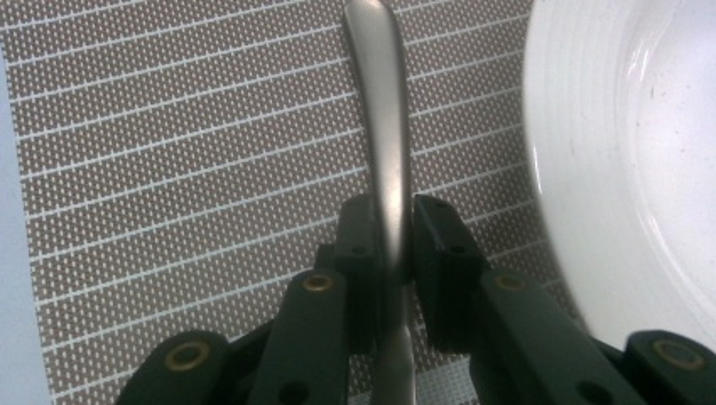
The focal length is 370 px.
Query: Can you see a metal utensil handle? True or false?
Result: true
Query: what depth is the surface at (x=585, y=301) at
Result: 78 millimetres
